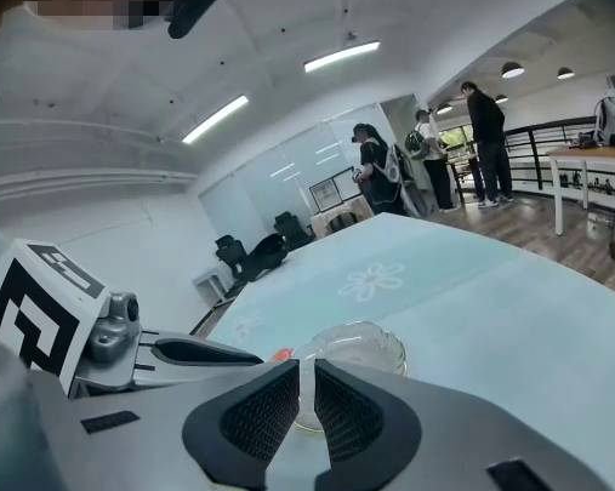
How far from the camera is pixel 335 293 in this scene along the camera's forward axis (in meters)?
0.410

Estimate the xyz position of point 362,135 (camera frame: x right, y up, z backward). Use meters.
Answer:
(0.595, 1.245, -1.870)

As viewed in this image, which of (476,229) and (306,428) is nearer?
(306,428)

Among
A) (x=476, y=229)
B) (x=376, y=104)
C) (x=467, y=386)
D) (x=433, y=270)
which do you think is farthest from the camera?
(x=376, y=104)

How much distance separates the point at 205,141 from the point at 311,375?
14.194 ft

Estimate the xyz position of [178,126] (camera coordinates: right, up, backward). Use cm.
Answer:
(-229.4, 218.8, -266.8)

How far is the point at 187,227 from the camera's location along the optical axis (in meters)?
3.195

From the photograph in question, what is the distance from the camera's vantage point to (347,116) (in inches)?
120.97

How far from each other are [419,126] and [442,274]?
2.976m

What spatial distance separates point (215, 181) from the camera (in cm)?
347.7

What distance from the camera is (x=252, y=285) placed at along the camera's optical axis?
2.556ft

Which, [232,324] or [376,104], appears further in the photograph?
[376,104]

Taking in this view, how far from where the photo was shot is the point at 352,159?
324.9 centimetres

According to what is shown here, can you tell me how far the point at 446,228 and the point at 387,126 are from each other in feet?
11.916

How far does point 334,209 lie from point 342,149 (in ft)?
4.390

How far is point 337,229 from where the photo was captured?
288.4cm

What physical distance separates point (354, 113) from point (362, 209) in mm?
1985

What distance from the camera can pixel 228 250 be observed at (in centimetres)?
271.0

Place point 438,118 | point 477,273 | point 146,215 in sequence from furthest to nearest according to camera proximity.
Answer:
point 438,118 → point 146,215 → point 477,273

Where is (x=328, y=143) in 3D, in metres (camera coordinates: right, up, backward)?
(0.368, 1.893, -3.202)

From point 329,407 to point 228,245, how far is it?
289.0cm

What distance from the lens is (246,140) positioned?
3234mm

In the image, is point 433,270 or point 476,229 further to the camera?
point 476,229
